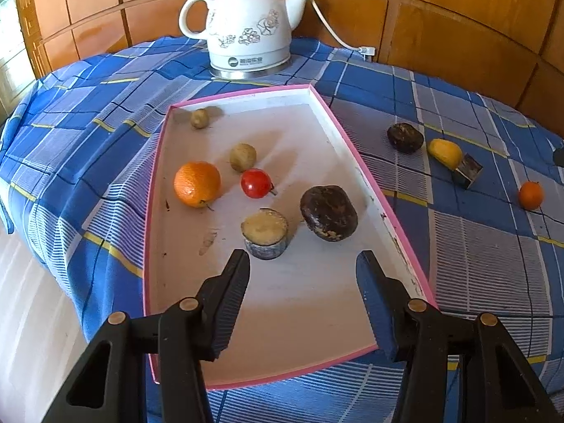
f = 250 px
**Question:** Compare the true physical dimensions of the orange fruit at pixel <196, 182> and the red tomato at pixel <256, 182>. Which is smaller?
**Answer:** red tomato

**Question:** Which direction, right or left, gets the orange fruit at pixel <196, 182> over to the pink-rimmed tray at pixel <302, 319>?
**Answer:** right

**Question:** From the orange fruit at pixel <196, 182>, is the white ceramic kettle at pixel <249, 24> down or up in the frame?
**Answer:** up

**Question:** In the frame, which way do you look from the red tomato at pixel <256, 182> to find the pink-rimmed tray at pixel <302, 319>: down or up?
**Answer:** down

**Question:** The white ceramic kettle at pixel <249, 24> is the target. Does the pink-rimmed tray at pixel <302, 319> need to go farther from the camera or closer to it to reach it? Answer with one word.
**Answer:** farther

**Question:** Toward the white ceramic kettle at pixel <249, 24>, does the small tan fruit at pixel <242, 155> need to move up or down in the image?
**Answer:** up

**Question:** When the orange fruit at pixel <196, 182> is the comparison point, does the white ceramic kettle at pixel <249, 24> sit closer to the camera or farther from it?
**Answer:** farther

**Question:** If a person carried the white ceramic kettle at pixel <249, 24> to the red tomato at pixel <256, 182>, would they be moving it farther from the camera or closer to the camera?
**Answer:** closer

